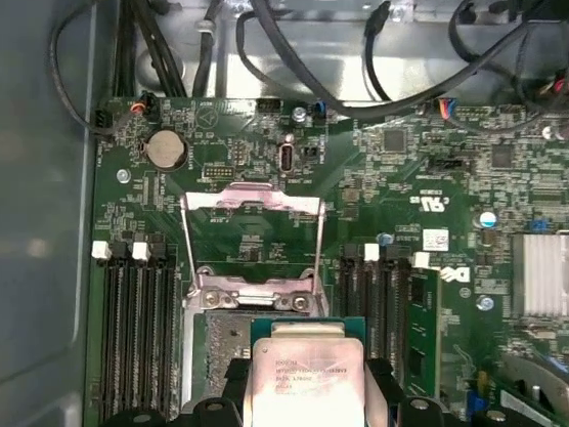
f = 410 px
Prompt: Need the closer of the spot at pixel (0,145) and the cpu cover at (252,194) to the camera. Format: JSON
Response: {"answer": "spot at pixel (0,145)"}

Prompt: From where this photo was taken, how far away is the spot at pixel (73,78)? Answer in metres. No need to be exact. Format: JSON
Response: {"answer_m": 0.20}

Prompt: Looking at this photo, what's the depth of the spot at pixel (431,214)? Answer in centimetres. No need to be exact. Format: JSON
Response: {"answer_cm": 22}

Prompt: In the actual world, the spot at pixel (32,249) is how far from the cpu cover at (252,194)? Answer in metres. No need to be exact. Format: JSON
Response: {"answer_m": 0.10}

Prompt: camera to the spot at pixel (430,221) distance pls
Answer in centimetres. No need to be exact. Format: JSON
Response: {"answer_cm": 22}

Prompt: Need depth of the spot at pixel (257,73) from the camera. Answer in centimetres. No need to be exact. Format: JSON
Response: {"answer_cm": 24}

